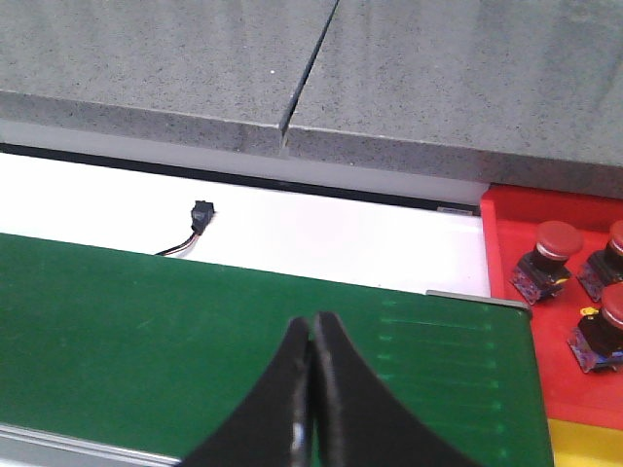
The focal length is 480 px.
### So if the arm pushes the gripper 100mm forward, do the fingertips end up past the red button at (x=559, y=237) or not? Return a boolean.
false

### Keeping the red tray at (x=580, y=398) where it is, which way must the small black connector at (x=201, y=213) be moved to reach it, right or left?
right

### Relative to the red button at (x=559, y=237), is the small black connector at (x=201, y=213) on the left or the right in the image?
left

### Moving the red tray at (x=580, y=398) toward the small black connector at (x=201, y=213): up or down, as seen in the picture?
up

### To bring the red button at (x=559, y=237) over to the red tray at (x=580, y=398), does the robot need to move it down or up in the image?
down

